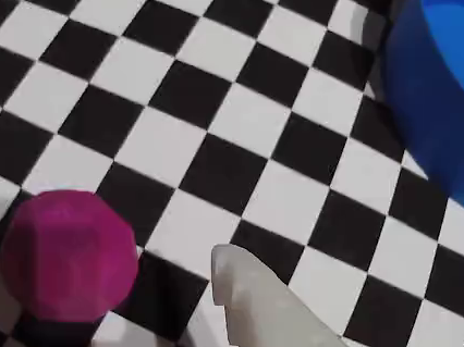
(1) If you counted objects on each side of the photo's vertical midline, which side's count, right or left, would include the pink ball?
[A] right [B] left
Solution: [B] left
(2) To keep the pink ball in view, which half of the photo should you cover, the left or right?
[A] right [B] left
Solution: [A] right
